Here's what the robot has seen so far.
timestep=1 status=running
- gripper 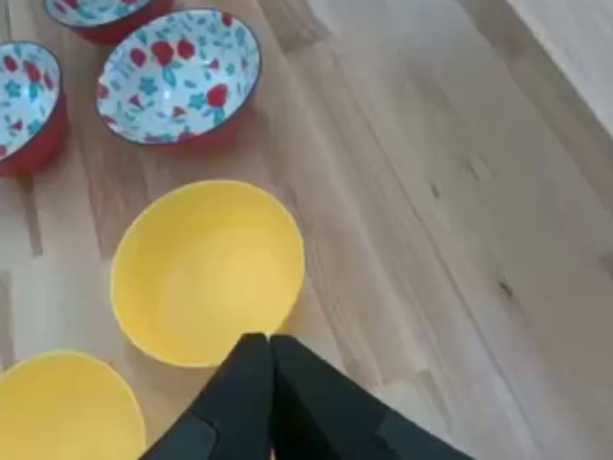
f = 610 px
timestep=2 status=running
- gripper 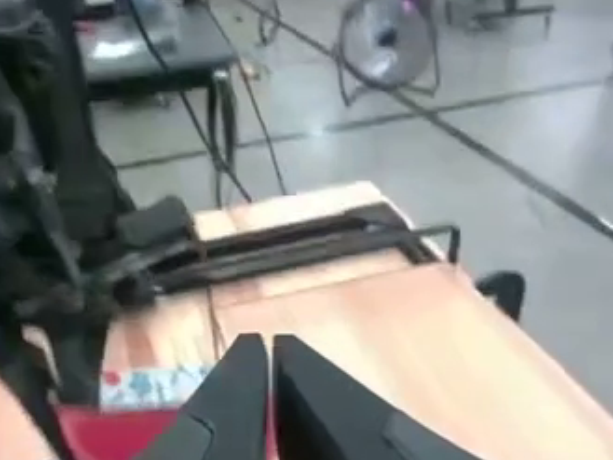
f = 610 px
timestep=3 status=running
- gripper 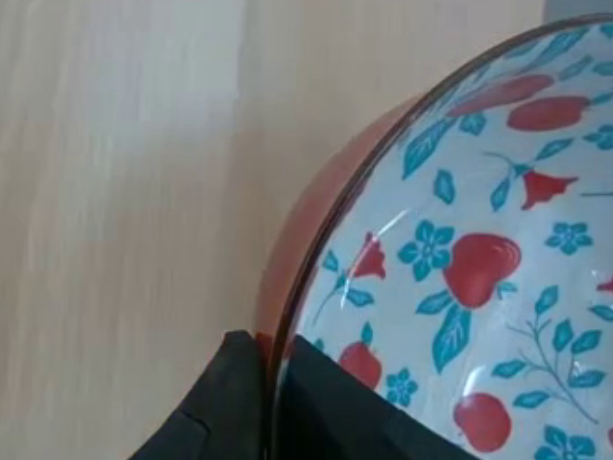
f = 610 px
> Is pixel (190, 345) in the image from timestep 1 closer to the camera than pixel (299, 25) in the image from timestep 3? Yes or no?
No
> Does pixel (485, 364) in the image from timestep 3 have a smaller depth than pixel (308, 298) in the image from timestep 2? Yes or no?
Yes
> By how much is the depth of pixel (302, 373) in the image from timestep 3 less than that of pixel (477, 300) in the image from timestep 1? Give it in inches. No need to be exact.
11 inches
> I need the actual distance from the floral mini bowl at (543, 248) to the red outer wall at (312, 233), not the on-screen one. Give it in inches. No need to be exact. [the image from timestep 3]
Around 4 inches
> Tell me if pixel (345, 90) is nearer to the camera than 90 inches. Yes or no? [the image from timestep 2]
No
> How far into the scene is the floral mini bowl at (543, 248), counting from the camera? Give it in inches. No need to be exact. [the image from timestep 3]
Around 7 inches
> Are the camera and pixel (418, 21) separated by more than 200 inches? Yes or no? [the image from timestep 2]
No
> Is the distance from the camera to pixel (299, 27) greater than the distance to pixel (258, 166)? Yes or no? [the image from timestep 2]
Yes
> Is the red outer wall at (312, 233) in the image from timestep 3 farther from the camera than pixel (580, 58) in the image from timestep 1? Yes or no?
No
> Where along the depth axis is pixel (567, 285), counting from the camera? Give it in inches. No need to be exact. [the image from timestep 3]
Around 7 inches
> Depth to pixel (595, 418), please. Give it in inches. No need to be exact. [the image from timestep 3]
Around 7 inches
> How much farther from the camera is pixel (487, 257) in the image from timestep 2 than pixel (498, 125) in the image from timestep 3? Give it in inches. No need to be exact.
83 inches
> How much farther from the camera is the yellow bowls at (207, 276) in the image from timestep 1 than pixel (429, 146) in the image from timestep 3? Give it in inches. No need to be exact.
10 inches
